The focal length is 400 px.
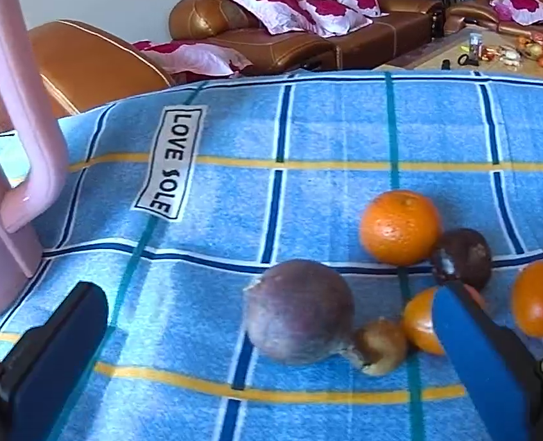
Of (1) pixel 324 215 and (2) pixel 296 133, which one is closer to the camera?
(1) pixel 324 215

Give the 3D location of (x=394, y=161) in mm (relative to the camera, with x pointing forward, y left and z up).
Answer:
(259, -85, 39)

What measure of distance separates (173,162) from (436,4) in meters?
3.425

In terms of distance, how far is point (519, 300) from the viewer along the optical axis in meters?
0.162

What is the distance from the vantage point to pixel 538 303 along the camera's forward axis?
15.4 centimetres

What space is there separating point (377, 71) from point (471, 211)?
5.42 inches

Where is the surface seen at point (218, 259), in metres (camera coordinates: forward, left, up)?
(0.232, 0.031, -0.024)

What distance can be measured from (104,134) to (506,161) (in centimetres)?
31.4

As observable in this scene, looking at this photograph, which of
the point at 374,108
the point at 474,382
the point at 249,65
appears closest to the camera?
the point at 474,382

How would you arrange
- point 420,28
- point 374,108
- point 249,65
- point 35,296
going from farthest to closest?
point 420,28, point 249,65, point 374,108, point 35,296

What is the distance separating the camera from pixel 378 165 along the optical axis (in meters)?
0.259

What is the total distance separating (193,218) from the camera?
0.255 metres

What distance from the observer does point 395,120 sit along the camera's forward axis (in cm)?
26.7

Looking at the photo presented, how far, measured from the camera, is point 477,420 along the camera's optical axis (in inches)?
5.41

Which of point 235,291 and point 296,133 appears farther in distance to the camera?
point 296,133

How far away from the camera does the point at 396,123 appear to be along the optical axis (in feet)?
0.873

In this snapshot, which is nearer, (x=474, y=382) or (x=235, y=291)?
(x=474, y=382)

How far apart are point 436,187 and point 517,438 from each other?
210mm

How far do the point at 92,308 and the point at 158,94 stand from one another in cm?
25.7

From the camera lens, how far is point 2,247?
0.690 feet

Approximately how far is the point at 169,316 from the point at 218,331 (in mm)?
27

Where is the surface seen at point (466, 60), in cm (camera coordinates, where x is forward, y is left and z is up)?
(144.5, -85.0, 66.7)

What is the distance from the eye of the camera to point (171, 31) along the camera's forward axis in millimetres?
2193
